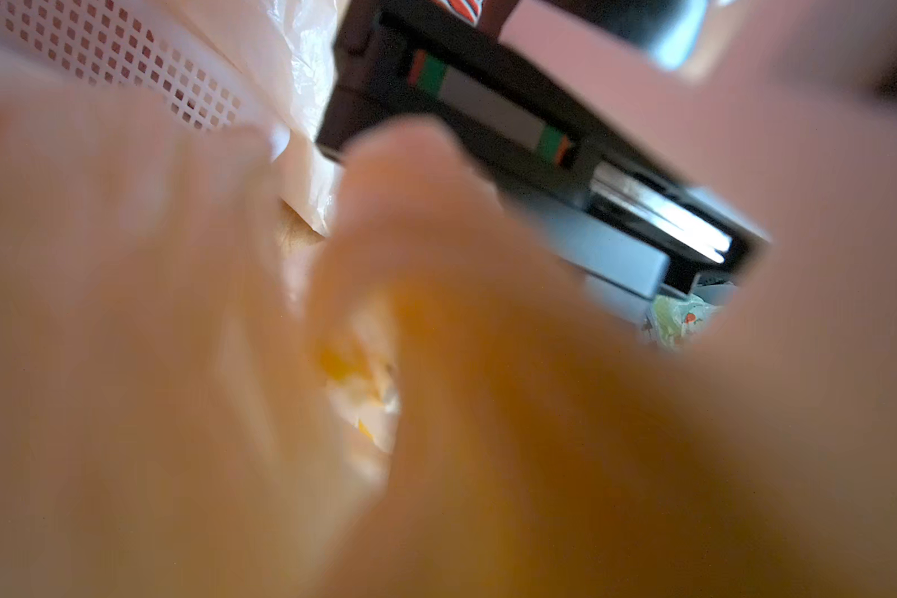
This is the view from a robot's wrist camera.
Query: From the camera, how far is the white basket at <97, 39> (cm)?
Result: 31
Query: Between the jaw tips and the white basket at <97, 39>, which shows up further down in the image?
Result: the jaw tips
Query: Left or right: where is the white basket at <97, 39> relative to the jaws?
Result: left
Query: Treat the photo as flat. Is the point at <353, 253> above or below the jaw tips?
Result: above
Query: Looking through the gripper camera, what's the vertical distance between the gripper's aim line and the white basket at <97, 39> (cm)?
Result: up by 10
